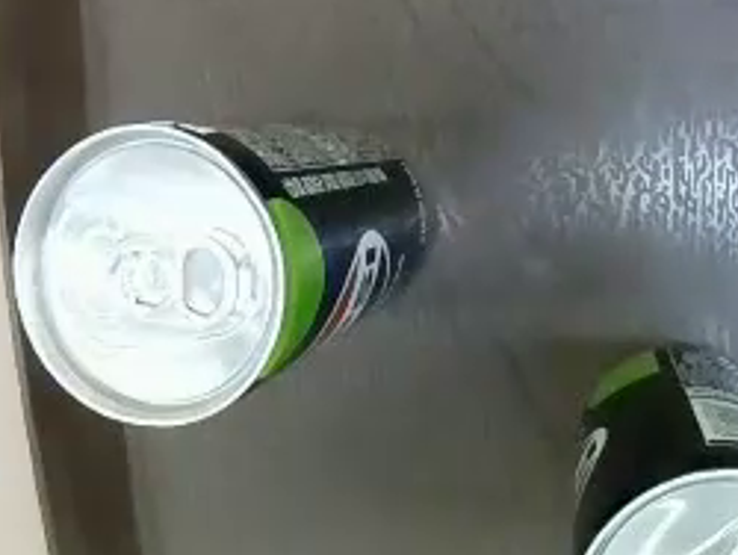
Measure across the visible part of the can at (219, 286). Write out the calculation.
Actual size ≈ 4.7 cm
Edge pixels: (219, 131), (219, 408)
Apparent size = 408 − 131 = 277 px
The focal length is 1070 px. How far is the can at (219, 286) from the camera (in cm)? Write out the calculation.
Distance = focal length × actual size / apparent size = 1070 × 4.7 / 277 = 18.2 cm
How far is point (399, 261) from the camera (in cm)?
25.4
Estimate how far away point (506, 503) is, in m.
0.302
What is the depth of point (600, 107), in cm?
27.6
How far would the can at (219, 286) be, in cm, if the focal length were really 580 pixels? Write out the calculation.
Distance = focal length × actual size / apparent size = 580 × 4.7 / 277 = 9.8 cm
